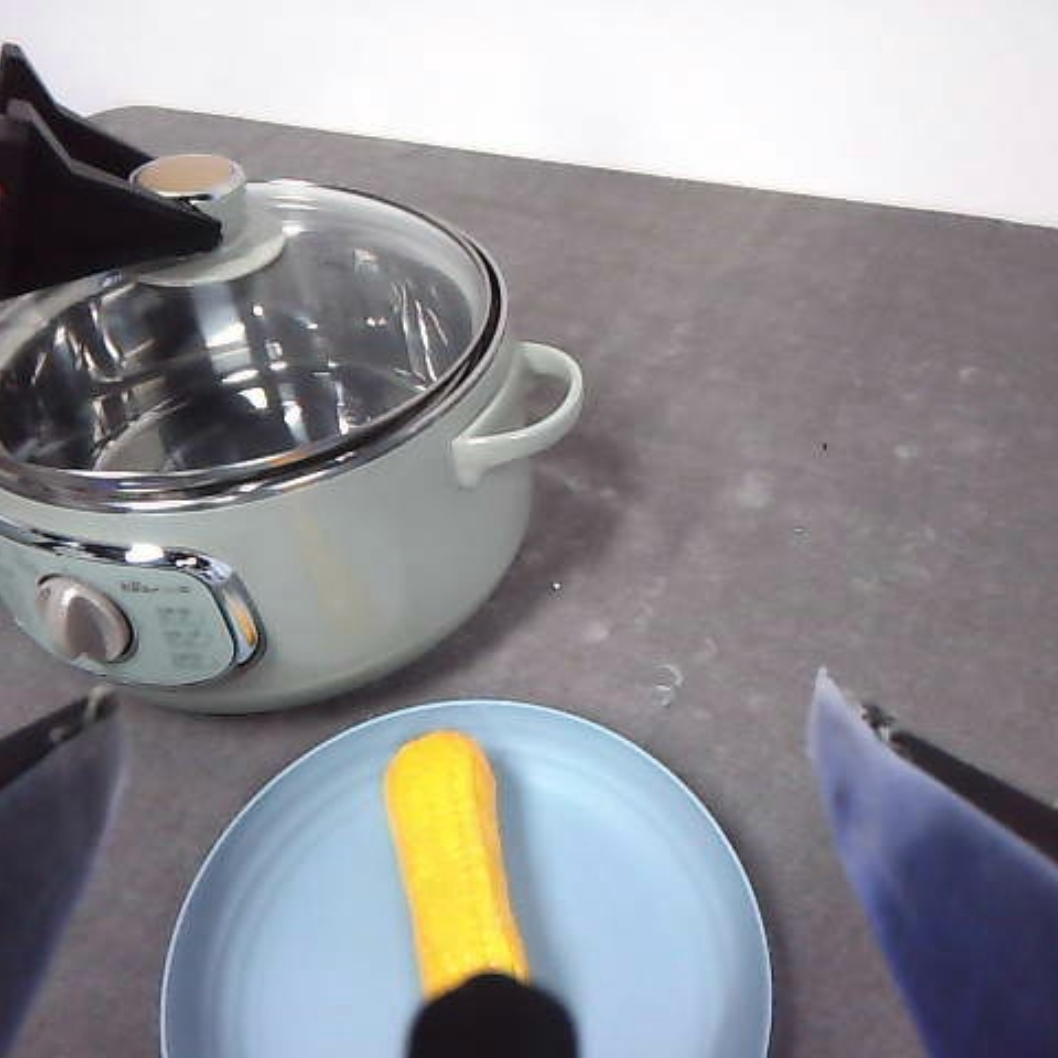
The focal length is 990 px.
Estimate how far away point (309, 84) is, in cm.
89.7
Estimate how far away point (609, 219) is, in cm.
74.2
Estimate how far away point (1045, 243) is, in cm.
65.8
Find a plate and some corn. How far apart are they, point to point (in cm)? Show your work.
Plate: pixel (289, 959), depth ≈ 35.4 cm
Corn: pixel (441, 787), depth ≈ 35.9 cm
Difference in the image plane ≈ 8.0 cm
Depth difference = 35.9 - 35.4 = 0.5 cm
Total distance = √(difference in the image plane² + depth difference²) = √(8.0² + 0.5²) = 8.0 cm
